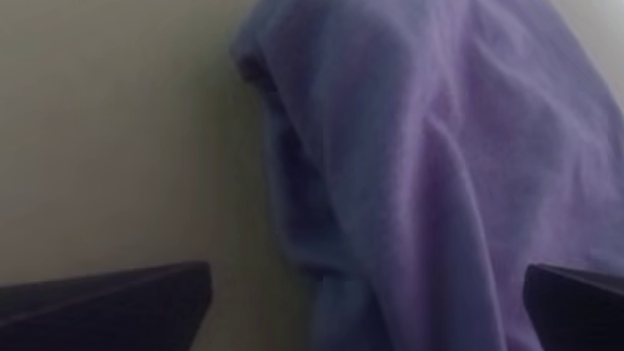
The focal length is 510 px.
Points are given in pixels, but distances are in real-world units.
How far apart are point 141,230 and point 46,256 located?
0.031 metres

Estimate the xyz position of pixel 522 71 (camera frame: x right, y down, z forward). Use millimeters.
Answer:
(80, -39, 180)

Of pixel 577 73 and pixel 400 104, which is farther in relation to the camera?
pixel 577 73

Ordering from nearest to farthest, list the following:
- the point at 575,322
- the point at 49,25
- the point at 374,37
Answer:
the point at 575,322 → the point at 374,37 → the point at 49,25

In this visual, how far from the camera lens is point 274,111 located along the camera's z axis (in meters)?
0.173

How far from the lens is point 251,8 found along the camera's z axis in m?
0.197

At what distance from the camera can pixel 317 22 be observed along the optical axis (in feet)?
0.461

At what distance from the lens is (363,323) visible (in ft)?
0.423

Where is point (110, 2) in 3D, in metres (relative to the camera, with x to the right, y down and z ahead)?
(-0.079, -0.064, 0.176)

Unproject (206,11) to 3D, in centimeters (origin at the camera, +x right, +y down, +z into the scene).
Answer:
(-4.2, -6.3, 18.9)

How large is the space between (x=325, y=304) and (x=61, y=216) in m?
0.084

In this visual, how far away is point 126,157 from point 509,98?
5.19 inches

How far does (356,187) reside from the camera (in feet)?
0.401

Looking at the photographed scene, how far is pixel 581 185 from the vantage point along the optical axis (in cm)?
16.6

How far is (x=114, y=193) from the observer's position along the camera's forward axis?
0.151m

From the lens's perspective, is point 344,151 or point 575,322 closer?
point 575,322

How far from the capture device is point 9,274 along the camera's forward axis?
0.426 ft

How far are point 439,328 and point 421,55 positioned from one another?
2.89 inches

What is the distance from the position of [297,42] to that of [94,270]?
0.090m

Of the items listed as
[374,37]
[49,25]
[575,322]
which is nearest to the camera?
[575,322]

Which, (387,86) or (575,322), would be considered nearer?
(575,322)

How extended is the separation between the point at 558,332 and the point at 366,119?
0.226ft

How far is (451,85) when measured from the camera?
0.158 metres
